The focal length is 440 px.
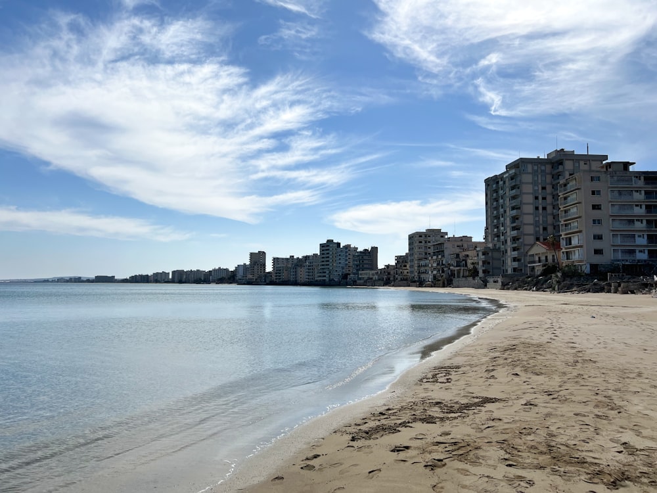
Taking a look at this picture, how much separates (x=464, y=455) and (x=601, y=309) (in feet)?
119

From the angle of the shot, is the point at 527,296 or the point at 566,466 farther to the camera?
the point at 527,296

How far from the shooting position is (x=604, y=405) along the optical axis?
8055mm

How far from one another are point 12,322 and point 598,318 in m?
48.9

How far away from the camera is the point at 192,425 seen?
9.87 meters

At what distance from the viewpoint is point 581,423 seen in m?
7.11

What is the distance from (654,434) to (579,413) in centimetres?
140

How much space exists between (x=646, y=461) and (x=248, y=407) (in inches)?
336

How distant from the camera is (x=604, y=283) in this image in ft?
219

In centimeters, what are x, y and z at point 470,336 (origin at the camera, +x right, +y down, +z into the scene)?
(761, 483, 2375)

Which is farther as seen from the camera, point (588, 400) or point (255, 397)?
point (255, 397)

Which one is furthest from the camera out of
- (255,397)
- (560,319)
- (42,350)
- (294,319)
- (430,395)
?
(294,319)

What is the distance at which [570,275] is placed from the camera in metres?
79.0

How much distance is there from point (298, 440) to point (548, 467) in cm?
425

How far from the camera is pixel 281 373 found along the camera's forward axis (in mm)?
16078

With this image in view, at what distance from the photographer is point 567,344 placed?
17094 millimetres

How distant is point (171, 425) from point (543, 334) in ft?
56.9

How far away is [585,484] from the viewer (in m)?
4.88

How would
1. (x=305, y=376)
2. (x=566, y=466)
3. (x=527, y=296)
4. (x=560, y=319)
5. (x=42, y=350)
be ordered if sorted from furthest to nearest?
(x=527, y=296), (x=560, y=319), (x=42, y=350), (x=305, y=376), (x=566, y=466)

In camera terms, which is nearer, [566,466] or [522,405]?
[566,466]

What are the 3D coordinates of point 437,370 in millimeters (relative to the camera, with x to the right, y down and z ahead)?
(3453, 3933, 14102)

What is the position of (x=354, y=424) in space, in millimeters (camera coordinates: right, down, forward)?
(496, 3408, 8484)

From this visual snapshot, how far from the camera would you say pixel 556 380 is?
1060 cm
